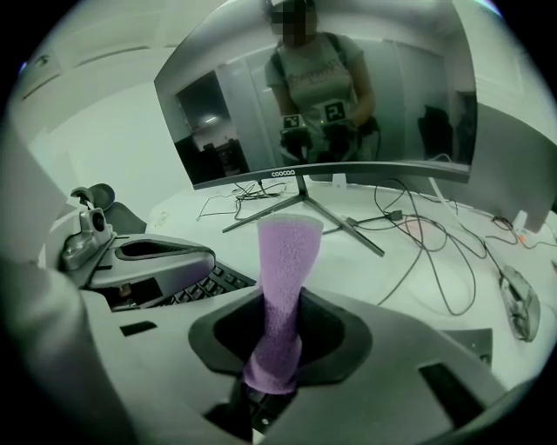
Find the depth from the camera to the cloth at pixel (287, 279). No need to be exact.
Depth: 9 cm.

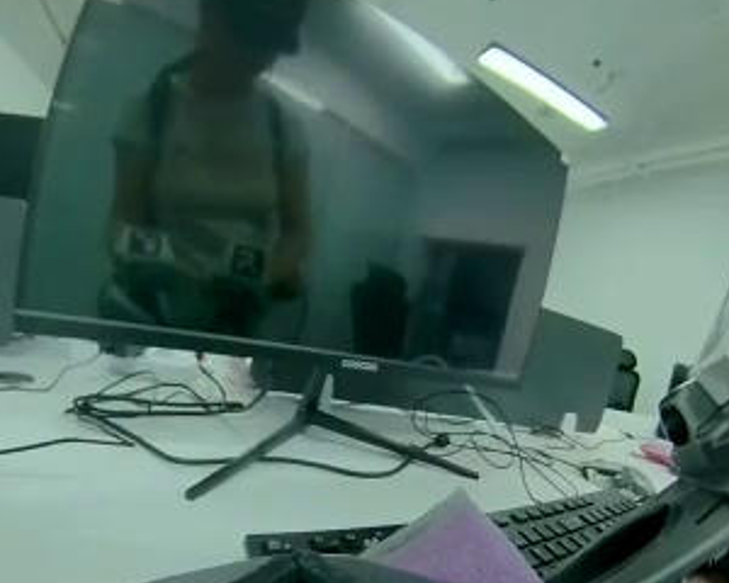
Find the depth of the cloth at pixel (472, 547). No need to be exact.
Depth: 11 cm.

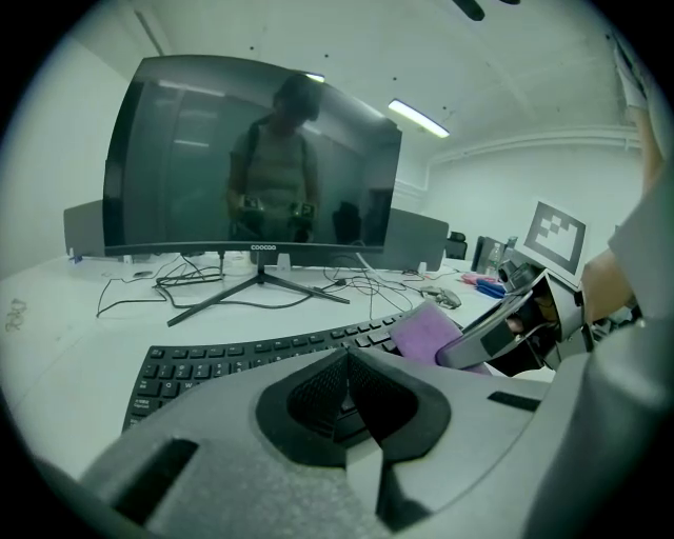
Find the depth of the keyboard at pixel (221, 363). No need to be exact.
Depth: 11 cm.

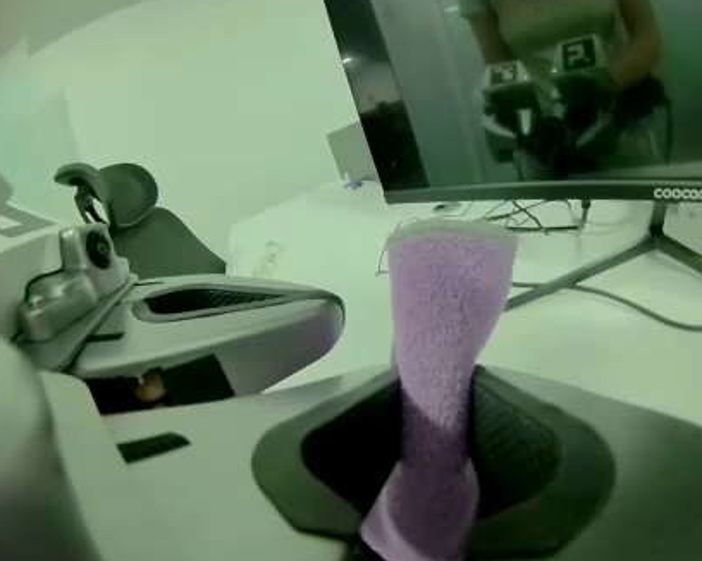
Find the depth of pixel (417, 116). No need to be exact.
Depth: 22 cm.

